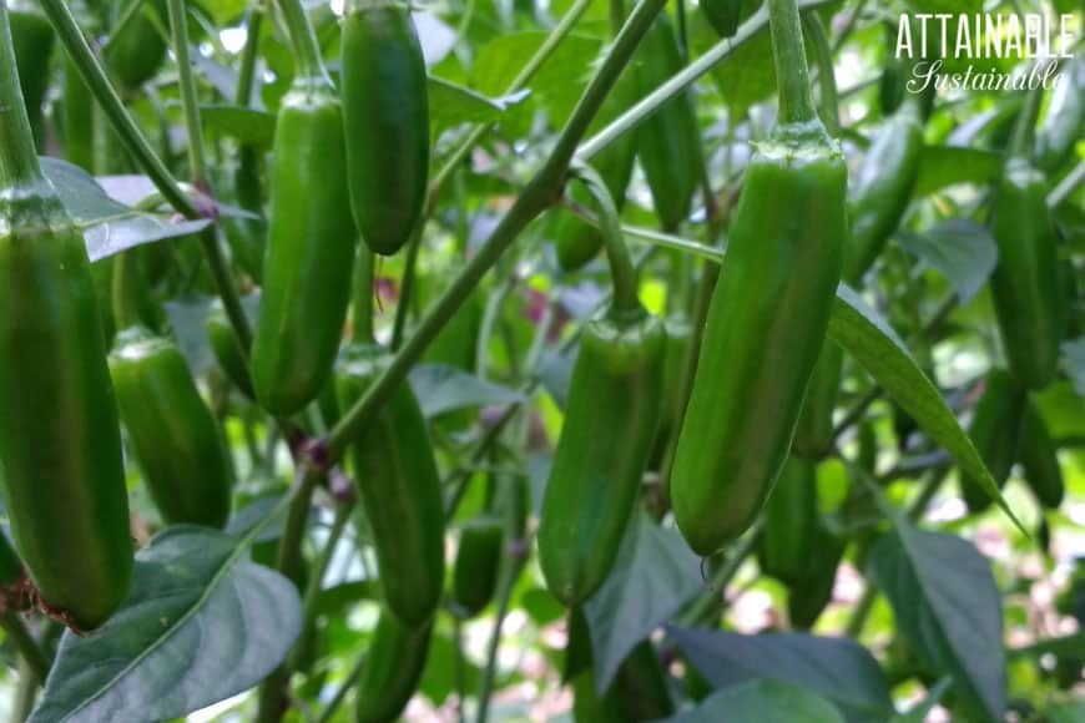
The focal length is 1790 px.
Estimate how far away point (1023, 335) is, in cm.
48.9
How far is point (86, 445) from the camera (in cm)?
31.7
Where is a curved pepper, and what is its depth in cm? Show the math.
Location: (304, 253)
Opposite edges: (292, 413), (317, 81)
Span in the image = √((317 - 292)² + (413 - 81)²) = 333 px
True span ≈ 7.1 cm
Distance = focal length · true span / span in the image = 1790 · 7.1 / 333 = 38.2 cm
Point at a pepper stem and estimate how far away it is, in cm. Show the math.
Location: (611, 239)
Opposite edges: (588, 166), (634, 309)
Span in the image = √((634 - 588)² + (309 - 166)²) = 150 px
True span ≈ 3.3 cm
Distance = focal length · true span / span in the image = 1790 · 3.3 / 150 = 39.4 cm
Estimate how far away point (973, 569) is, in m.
0.52
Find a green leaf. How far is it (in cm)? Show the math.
Location: (907, 384)
Opposite edges: (837, 289), (1027, 536)
Span in the image = √((1027 - 837)² + (536 - 289)²) = 312 px
True span ≈ 6.3 cm
Distance = focal length · true span / span in the image = 1790 · 6.3 / 312 = 36.1 cm
